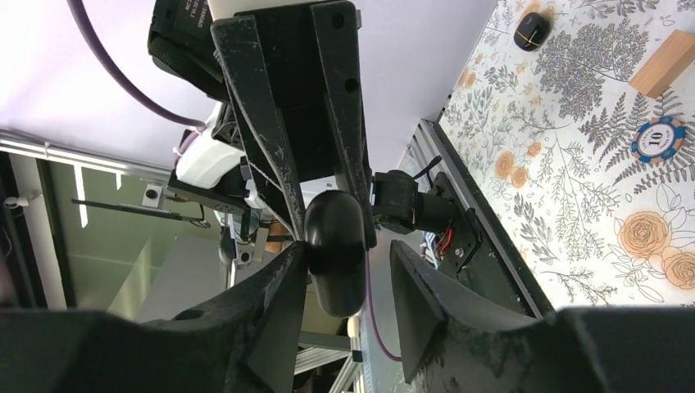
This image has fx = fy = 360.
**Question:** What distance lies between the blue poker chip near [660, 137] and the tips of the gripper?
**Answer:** Around 30.6cm

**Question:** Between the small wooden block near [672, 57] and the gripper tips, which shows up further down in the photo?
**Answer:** The gripper tips

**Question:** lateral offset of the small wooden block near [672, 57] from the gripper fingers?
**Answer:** 26.6cm to the right

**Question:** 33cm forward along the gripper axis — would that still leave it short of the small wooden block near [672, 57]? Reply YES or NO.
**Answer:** NO

